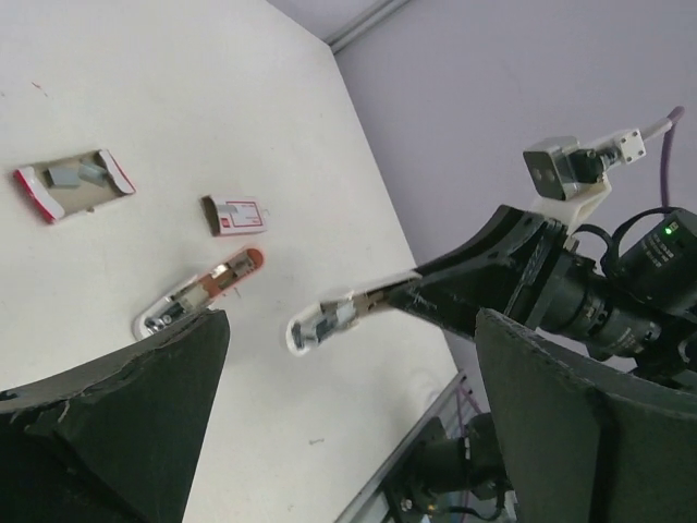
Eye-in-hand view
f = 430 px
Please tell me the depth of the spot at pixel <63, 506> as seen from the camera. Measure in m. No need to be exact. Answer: 0.07 m
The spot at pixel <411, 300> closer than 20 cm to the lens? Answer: no
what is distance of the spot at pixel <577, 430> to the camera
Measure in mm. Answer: 80 mm
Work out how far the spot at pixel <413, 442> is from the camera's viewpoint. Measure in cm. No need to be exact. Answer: 56 cm
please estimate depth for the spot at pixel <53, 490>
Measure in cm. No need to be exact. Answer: 7 cm
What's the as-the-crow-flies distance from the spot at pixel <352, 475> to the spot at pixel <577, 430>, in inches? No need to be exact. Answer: 16 in
